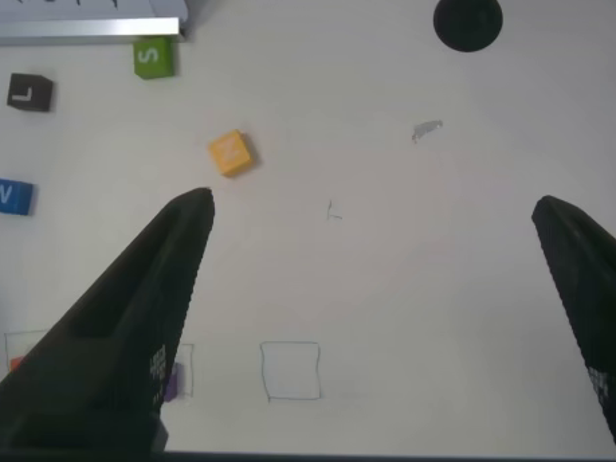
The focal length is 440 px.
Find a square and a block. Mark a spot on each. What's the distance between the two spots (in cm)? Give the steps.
Square: pixel (290, 356), depth ≈ 36.7 cm
Block: pixel (10, 194), depth ≈ 37.8 cm
Gap across the image ≈ 28.3 cm
Depth gap = 37.8 − 36.7 = 1.1 cm
Distance = √(gap across the image² + depth gap²) = √(28.3² + 1.1²) = 28.3 cm
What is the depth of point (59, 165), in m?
0.393
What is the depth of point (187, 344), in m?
0.373
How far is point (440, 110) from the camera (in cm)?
37.2
